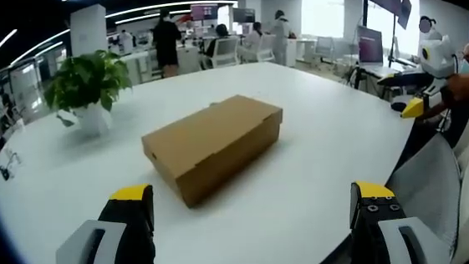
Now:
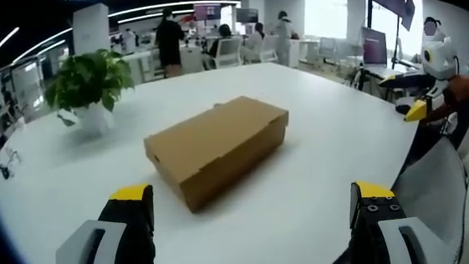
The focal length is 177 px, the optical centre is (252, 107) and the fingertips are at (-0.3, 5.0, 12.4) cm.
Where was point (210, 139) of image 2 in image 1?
[205, 136]
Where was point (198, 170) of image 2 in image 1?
[193, 166]
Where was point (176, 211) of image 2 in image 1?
[173, 207]
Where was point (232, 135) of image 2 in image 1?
[227, 132]
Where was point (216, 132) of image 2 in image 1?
[211, 129]
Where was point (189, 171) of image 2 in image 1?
[185, 166]
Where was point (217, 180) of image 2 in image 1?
[213, 175]
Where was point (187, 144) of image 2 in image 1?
[184, 141]
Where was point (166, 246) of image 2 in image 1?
[165, 243]
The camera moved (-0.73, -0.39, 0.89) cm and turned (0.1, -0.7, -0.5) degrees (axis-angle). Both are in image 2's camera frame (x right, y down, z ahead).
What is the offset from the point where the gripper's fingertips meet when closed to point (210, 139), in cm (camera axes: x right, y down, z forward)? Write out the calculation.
Match in image 1: (205, 136)
Lens distortion: small
With the camera's turn undone = (205, 136) rotated by (-0.1, 0.7, 0.5) degrees = (207, 136)
Shift in x = 207 − 210 = -3 px, too small to triangulate
Estimated depth ≈ 32.1 cm
Right of the camera ≈ -7.9 cm
Down from the camera ≈ 5.8 cm
Offset = (right, down, depth) − fingertips = (-7.9, 5.8, 32.1) − (-0.3, 5.0, 12.4) = (-7.6, 0.8, 19.7) cm
Is that point where the fingertips would close? no
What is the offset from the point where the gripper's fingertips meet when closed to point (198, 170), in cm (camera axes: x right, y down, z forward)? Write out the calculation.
Match in image 1: (193, 166)
Lens distortion: small
With the camera's turn undone = (193, 166) rotated by (-0.1, 0.7, 0.5) degrees = (195, 166)
Shift in y = 166 − 170 = -4 px, too small to triangulate
Estimated depth ≈ 24.6 cm
Right of the camera ≈ -8.1 cm
Down from the camera ≈ 9.5 cm
Offset = (right, down, depth) − fingertips = (-8.1, 9.5, 24.6) − (-0.3, 5.0, 12.4) = (-7.8, 4.5, 12.2) cm
Is that point where the fingertips would close? no
